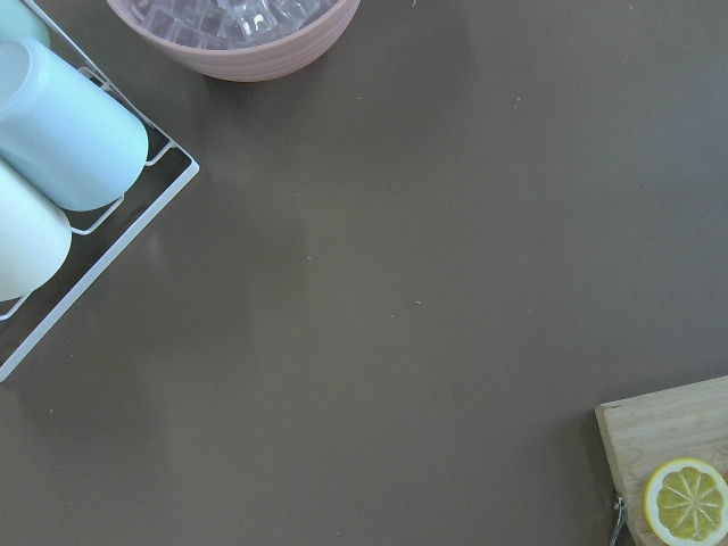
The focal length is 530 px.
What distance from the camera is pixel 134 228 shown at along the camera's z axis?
0.413m

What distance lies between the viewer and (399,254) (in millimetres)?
410

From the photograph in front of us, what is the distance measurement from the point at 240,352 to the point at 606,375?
0.893ft

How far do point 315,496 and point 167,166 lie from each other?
0.914 ft

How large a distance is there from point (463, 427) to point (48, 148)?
12.53 inches

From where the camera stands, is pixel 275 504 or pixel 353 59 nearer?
pixel 275 504

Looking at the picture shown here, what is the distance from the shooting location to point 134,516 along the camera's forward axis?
1.251ft

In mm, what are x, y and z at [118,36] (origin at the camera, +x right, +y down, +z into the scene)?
(-210, -205, 451)

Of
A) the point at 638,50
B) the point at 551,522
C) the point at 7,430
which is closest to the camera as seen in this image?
the point at 551,522

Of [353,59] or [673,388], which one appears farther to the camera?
[353,59]

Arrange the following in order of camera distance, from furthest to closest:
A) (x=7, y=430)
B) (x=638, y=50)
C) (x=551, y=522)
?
1. (x=638, y=50)
2. (x=7, y=430)
3. (x=551, y=522)

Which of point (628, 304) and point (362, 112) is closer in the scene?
point (628, 304)

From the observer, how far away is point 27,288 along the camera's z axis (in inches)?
12.54

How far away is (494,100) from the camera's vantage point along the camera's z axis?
0.430 metres

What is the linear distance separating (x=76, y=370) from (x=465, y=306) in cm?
29.9

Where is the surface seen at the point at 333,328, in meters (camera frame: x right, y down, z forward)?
(-0.023, 0.039, 0.401)

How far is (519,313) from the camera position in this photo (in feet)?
1.307

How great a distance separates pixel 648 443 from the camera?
36.3cm

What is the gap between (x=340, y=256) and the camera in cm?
41.1

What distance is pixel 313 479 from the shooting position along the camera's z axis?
0.382m

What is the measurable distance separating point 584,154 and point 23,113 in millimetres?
379

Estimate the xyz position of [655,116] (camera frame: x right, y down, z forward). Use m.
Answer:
(0.233, -0.128, 0.423)

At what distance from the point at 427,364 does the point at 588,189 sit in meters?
0.187
